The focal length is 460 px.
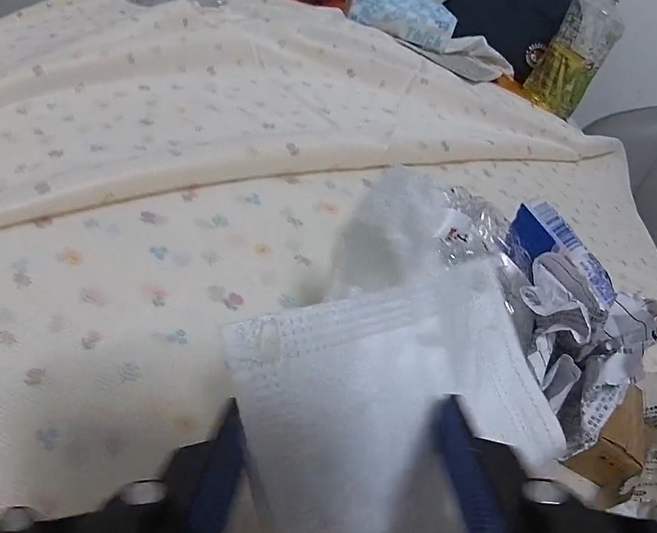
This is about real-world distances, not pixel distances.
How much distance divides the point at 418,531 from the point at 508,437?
4.2 cm

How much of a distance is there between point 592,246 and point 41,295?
0.36m

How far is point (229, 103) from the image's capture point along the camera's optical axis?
10.90 inches

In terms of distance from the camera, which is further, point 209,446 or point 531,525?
point 209,446

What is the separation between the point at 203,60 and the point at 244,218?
0.17 metres

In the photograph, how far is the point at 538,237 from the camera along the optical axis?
0.20 m

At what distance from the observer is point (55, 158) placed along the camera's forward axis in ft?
0.63

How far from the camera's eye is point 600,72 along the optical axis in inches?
35.33

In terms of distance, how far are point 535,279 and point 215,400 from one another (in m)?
0.13

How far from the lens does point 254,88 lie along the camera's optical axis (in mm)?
303

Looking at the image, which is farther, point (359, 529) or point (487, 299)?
point (487, 299)

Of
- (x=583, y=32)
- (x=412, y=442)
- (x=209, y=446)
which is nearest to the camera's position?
(x=209, y=446)

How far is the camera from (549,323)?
0.15m

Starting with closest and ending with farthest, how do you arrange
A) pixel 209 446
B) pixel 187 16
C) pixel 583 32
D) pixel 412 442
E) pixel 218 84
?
pixel 209 446 < pixel 412 442 < pixel 218 84 < pixel 187 16 < pixel 583 32

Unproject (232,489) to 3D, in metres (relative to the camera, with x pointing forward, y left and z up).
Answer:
(0.089, 0.021, -0.048)

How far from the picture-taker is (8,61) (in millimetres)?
243

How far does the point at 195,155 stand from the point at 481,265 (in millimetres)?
143

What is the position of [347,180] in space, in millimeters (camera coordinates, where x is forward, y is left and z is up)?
(256, -10, 49)

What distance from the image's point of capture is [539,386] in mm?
139

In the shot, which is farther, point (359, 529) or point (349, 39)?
point (349, 39)

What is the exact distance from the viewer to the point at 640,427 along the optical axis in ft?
0.52

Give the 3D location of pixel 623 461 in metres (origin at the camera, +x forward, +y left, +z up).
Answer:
(0.149, -0.124, -0.080)

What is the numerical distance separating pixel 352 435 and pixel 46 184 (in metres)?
0.16
